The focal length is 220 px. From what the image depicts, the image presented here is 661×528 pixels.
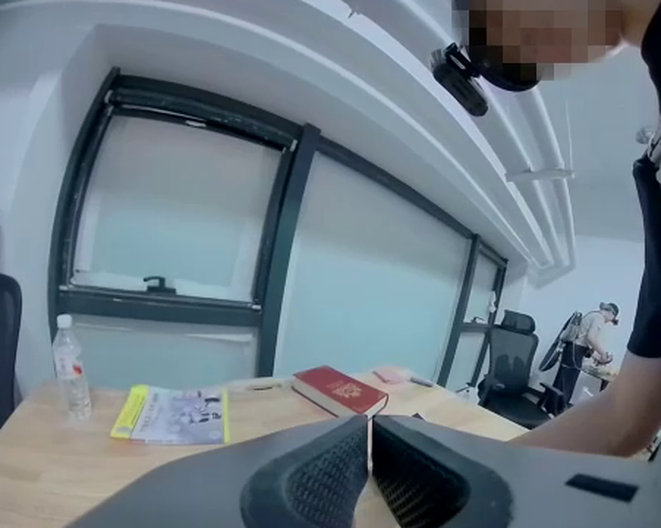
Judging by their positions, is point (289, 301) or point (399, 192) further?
point (399, 192)

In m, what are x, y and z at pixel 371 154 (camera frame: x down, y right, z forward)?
(-0.606, 0.208, 1.177)

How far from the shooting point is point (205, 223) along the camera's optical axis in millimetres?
922

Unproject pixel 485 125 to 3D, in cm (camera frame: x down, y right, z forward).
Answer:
(-75.7, 75.3, 91.3)

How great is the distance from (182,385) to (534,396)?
9.112ft

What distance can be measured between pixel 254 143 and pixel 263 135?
0.201ft

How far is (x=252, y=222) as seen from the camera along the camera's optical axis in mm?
1015

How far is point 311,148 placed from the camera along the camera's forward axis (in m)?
1.034

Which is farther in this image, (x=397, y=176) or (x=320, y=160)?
(x=397, y=176)

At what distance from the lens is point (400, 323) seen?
1.529 meters

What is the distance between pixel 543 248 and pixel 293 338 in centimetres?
314.2

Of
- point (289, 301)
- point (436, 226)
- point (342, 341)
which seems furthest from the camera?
point (436, 226)

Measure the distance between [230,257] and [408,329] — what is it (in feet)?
4.299

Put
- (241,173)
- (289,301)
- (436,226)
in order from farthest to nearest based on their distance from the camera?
(436,226), (289,301), (241,173)

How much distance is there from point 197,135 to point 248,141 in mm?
221

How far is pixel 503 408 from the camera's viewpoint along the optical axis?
3.723 ft

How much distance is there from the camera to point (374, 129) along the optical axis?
38.07 inches

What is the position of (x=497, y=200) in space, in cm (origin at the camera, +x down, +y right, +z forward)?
(-58.9, 134.2, 152.6)

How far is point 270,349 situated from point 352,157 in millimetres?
1086

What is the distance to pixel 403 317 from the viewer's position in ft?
5.053

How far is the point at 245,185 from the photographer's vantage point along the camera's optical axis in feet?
3.224

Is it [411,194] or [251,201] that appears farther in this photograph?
[411,194]

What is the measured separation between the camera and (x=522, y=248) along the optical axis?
2.060 meters
